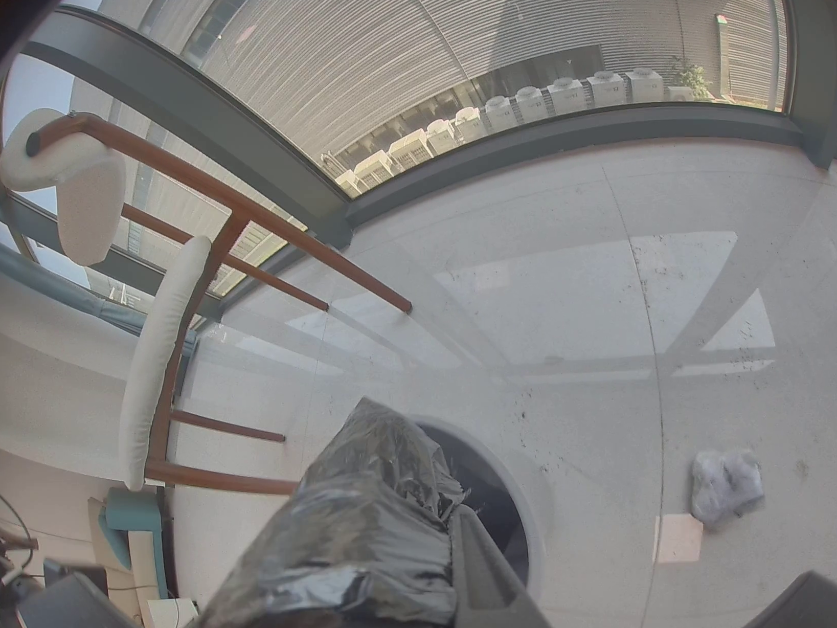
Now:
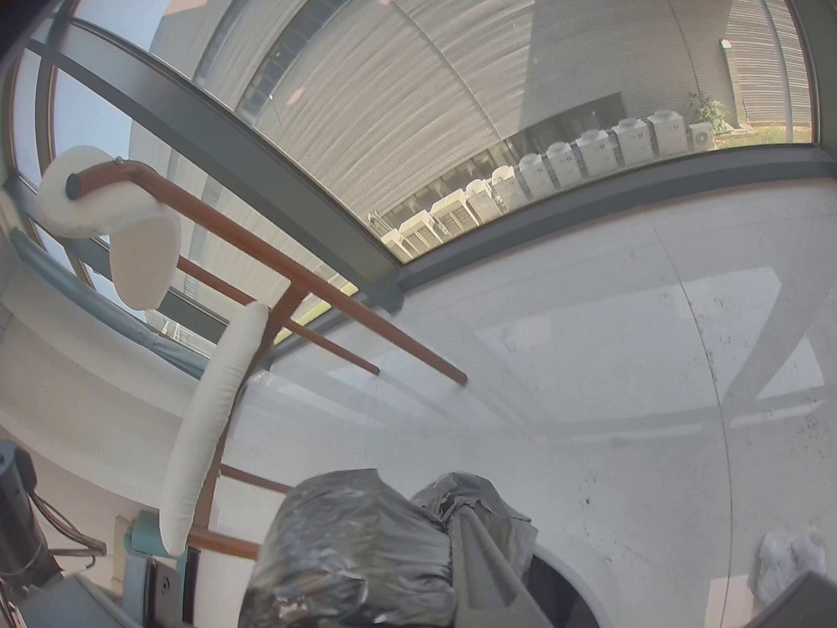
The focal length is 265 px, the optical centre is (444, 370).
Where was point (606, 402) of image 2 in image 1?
[542, 328]
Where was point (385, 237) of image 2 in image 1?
[339, 178]
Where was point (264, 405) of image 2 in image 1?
[218, 360]
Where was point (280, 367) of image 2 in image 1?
[230, 316]
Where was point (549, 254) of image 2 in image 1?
[499, 190]
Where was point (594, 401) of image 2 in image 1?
[532, 327]
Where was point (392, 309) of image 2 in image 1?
[341, 245]
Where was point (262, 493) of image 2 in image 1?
[222, 445]
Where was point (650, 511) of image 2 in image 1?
[583, 429]
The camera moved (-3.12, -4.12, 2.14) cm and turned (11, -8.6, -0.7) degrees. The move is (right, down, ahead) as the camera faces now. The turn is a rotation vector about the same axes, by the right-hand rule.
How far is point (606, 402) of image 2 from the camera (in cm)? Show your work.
In image 1: (542, 328)
Lens distortion: too large to triangulate
Estimated depth ≈ 39.1 cm
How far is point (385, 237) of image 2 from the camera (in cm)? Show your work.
In image 1: (339, 178)
Lens distortion: too large to triangulate
Estimated depth ≈ 82.0 cm
